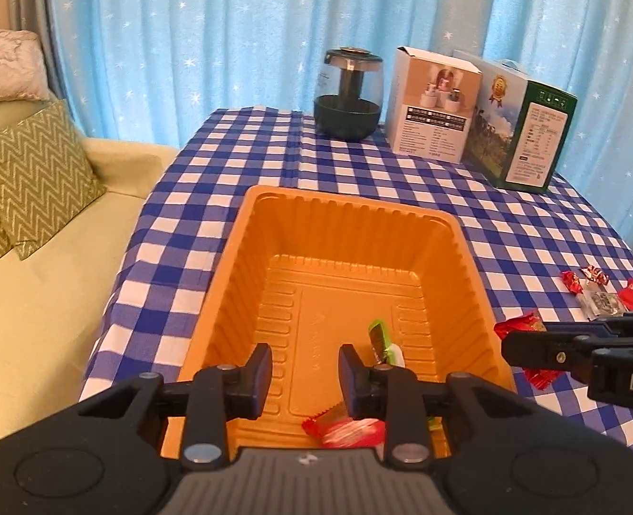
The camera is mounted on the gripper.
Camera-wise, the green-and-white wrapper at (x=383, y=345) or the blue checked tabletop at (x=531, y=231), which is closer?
green-and-white wrapper

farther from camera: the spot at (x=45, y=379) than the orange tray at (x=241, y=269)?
Yes.

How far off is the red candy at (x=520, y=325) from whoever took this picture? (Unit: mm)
172

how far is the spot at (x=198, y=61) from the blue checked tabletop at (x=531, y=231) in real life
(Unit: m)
0.926

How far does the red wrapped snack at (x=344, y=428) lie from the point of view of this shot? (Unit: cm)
19.8

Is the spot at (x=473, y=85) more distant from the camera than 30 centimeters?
Yes.

